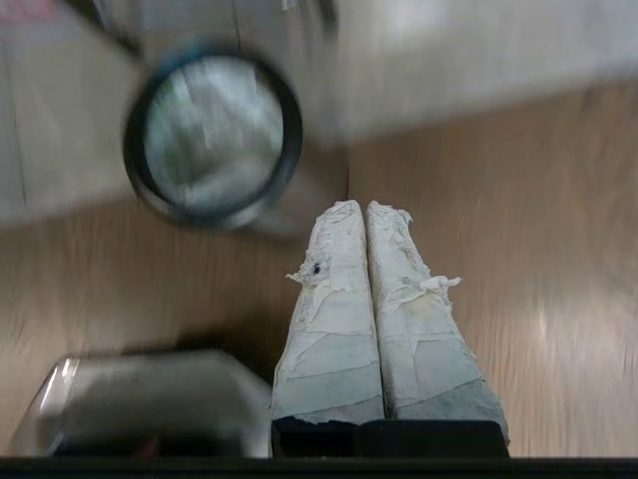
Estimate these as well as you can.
how far behind the spot at pixel (270, 114), depth-wise, is the spot at pixel (192, 262) (centimetres)?
Something like 32.0 cm.
The spot at pixel (489, 239) is how far from the camera (centimetres)?
Approximately 71.4 cm.
So how far is the spot at pixel (206, 289) from the spot at pixel (270, 114) (centimetres)?
I'd say 41.8 cm.
Is the spot at pixel (597, 291) or is the spot at pixel (88, 193) the farther one from the camera?
Probably the spot at pixel (88, 193).
Give the depth of the spot at pixel (62, 35) relative to the camera. Report lengths in centimetres.
Its depth is about 88.7 cm.
What depth does the camera see the spot at pixel (206, 289) at (centimetres)?
The depth is 79.5 cm.
